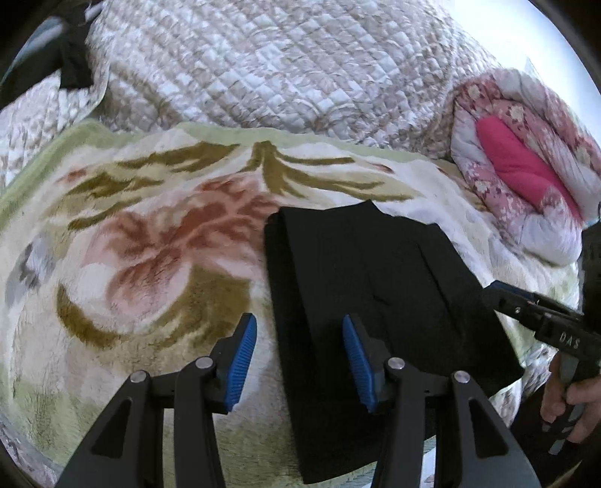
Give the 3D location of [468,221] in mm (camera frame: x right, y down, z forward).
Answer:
(280, -60, 297)

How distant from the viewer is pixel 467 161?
1.443 ft

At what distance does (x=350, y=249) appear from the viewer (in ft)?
0.56

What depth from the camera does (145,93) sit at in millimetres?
281

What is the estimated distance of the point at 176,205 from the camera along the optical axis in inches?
8.81

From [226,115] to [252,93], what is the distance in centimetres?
6.4

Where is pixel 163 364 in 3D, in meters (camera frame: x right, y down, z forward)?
(-0.083, 0.066, 0.115)

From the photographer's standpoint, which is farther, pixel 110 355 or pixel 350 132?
pixel 350 132

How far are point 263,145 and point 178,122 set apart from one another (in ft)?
0.64

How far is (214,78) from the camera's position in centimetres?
31.4

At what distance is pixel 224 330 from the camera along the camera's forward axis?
0.14 metres

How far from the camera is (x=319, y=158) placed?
0.33 metres

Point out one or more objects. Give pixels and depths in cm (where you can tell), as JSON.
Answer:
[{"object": "black pants", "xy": [375, 281], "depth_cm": 15.5}, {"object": "rolled pink floral comforter", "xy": [526, 169]}, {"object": "quilted beige bedspread", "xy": [263, 67], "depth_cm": 32.7}, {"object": "floral fleece blanket", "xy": [150, 244], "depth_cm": 18.8}]

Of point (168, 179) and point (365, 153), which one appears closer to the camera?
point (168, 179)

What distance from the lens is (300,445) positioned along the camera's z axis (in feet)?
0.30

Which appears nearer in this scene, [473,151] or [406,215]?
[406,215]

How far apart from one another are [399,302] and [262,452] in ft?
0.43

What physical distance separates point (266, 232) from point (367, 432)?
6.68 inches
